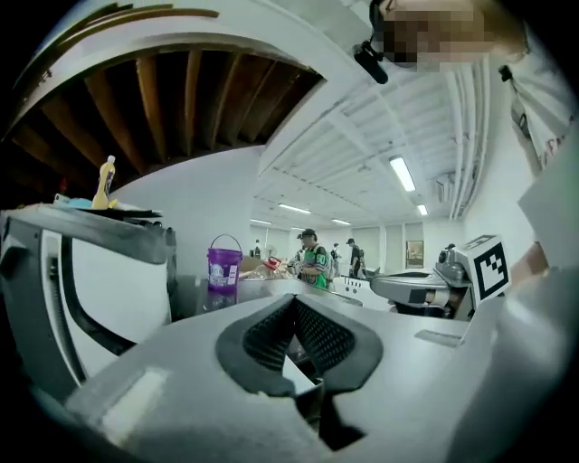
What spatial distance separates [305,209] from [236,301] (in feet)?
14.165

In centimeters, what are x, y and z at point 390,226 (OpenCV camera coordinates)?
(396.3, -5.4, 475.9)

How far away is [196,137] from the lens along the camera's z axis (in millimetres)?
1128

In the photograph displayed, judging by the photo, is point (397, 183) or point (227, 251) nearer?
point (227, 251)

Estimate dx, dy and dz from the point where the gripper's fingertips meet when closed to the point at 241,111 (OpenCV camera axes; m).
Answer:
(-0.476, -1.147, 0.901)

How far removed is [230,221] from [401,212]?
500.1 centimetres

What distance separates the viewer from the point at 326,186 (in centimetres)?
314.2

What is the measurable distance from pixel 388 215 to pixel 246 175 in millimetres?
4889

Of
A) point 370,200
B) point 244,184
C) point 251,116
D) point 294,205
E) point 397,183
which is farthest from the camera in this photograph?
point 294,205

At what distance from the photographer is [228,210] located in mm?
1572

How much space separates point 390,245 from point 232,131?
5.934 metres

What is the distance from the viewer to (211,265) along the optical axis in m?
0.523

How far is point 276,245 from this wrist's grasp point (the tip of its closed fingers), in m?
5.695

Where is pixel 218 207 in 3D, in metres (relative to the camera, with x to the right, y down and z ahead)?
(-0.858, -0.241, 1.497)

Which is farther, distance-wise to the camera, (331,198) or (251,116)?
(331,198)

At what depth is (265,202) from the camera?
4473 mm

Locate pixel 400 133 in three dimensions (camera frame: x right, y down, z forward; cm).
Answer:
(145.1, -125.9, 130.4)

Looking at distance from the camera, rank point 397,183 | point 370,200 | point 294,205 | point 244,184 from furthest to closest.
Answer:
point 294,205 > point 370,200 > point 397,183 > point 244,184

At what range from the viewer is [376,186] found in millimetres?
2704

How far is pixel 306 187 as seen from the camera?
10.635 ft

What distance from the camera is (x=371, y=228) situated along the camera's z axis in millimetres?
5161

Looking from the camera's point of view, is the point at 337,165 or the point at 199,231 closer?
the point at 199,231

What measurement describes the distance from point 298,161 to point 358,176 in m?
1.240

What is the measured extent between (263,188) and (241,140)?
197.3 centimetres

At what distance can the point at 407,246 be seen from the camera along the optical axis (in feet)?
14.060

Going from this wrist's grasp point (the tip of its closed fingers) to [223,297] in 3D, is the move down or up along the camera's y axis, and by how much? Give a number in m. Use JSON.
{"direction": "down", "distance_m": 0.214}

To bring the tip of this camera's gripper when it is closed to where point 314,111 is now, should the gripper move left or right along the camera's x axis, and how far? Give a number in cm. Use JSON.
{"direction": "right", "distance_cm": 22.4}
